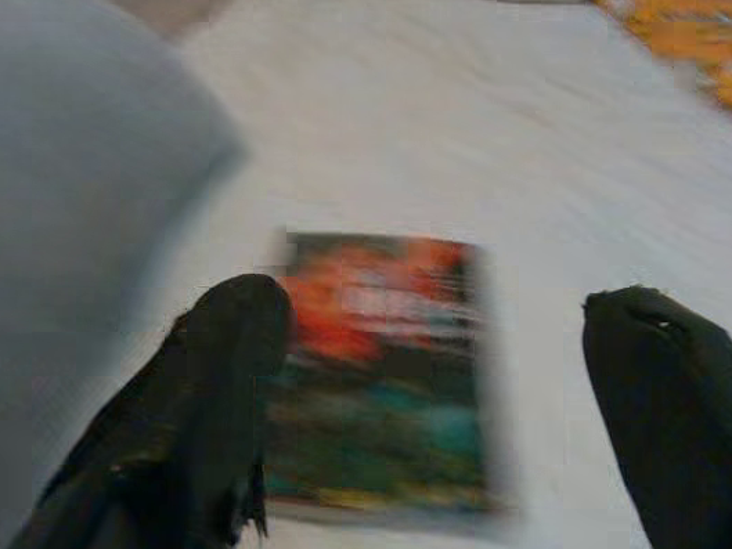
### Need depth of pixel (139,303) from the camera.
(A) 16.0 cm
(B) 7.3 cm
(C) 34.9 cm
C

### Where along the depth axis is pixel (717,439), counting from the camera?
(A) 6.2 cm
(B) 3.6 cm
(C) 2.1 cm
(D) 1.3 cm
A

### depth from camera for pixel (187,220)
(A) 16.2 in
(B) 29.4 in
A

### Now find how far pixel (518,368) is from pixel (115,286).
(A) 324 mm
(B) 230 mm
B

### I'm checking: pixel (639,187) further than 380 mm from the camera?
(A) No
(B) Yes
B

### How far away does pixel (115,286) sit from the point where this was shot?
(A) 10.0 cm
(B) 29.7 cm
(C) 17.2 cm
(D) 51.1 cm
B

